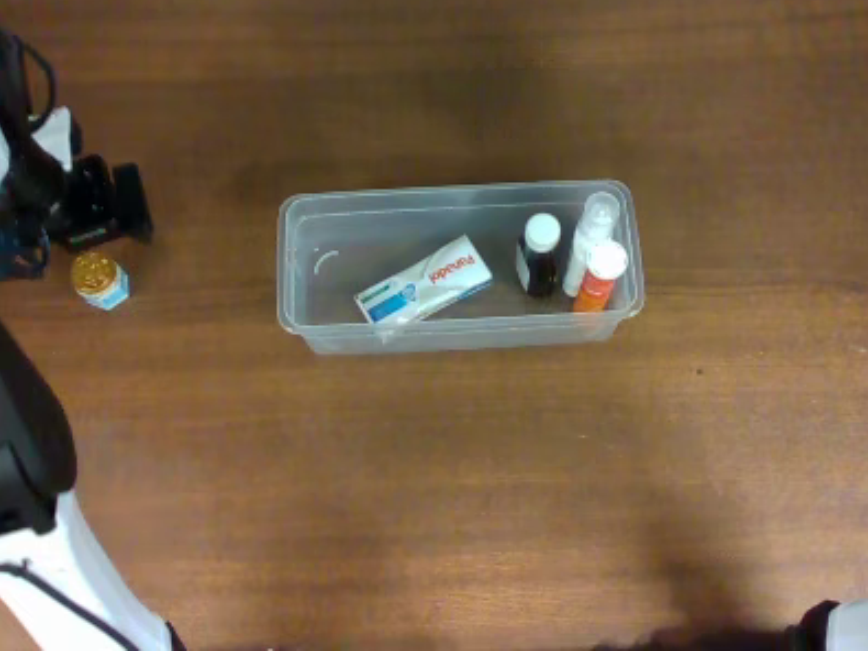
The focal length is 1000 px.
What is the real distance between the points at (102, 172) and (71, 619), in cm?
36.0
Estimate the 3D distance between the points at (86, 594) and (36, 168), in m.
0.309
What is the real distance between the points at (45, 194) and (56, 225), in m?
0.040
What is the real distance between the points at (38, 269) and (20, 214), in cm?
14.0
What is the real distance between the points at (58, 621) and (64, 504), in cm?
7.9
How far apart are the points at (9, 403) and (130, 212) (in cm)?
33.9
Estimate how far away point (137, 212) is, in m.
0.818
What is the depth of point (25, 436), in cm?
50.7
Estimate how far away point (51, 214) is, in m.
0.768
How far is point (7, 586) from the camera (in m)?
0.564
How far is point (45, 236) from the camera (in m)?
0.789
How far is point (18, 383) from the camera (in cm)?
51.0
